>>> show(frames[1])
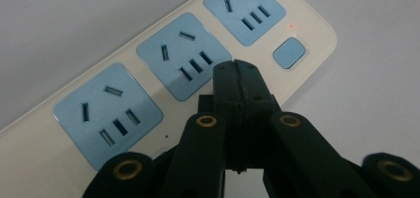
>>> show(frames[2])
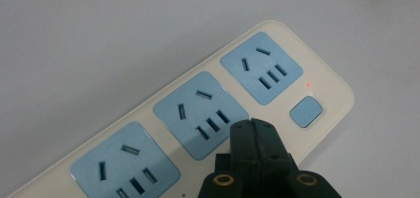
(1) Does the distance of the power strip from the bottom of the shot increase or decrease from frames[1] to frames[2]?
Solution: decrease
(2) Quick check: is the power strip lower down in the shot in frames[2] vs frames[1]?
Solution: yes
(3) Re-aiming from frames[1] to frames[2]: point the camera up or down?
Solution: up
